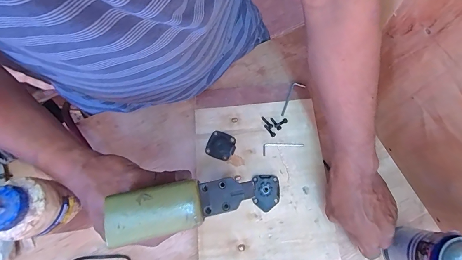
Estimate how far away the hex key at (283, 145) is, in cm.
47.6
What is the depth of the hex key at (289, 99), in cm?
51.0
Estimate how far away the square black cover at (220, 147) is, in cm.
47.9
